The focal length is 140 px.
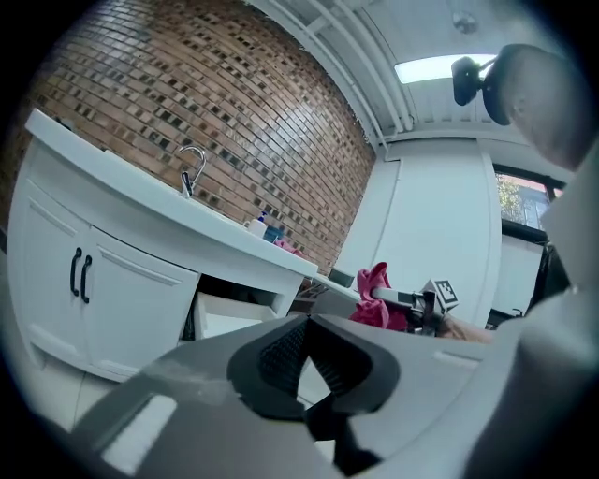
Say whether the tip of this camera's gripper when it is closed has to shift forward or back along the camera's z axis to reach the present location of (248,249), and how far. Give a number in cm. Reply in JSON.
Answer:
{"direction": "forward", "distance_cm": 22.9}

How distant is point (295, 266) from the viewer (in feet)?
1.47

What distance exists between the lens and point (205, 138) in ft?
1.79

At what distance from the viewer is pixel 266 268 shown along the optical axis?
1.373 feet

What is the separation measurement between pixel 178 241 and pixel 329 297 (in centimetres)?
123.5

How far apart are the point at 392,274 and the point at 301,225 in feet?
2.74

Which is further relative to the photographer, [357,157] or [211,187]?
[357,157]

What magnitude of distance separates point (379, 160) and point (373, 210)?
79.9 centimetres

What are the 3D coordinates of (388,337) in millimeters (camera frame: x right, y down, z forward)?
(48, 53, 62)

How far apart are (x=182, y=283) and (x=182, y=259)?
0.198 feet

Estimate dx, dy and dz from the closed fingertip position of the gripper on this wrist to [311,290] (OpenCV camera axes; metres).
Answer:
(0.066, 0.345, 1.012)

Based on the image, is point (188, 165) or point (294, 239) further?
point (294, 239)

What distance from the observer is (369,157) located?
1478 mm

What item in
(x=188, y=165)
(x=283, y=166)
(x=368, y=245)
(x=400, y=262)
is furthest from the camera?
(x=368, y=245)

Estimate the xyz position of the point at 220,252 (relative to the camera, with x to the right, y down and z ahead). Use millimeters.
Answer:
(-206, 25, 327)

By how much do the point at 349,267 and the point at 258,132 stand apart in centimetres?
130.2

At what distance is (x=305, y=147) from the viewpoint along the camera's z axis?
3.037ft

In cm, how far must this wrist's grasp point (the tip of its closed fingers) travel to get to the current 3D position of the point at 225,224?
27.2

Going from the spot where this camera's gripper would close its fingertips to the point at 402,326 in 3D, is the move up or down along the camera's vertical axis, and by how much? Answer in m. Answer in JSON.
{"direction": "down", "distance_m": 0.094}

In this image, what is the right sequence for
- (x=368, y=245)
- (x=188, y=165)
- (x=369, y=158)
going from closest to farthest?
(x=188, y=165)
(x=368, y=245)
(x=369, y=158)

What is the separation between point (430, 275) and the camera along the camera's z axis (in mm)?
824

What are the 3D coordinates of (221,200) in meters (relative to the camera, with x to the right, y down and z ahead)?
(-0.435, -0.224, 0.685)

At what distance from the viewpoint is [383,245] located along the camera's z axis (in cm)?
115.9

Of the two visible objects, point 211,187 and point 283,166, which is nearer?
point 211,187

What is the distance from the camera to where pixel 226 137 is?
609 millimetres

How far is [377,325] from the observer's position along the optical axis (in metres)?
0.20

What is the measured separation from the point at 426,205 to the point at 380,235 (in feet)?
1.70
